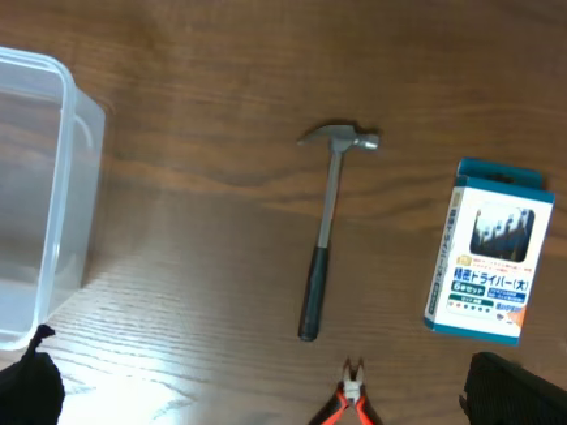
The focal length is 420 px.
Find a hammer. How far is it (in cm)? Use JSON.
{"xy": [346, 138], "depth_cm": 34.5}
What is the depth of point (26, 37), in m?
0.343
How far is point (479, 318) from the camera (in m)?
0.352
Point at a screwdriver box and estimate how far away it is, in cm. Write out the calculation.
Position in the image: (502, 204)
Opposite edges: (470, 335), (510, 167)
Span in pixels = sqrt((510 - 470)**2 + (335 - 167)**2) = 173 px
Real span ~ 14.7 cm
Distance = focal length * real span / span in pixels = 420 * 14.7 / 173 = 35.7 cm
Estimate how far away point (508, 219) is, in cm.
34.5
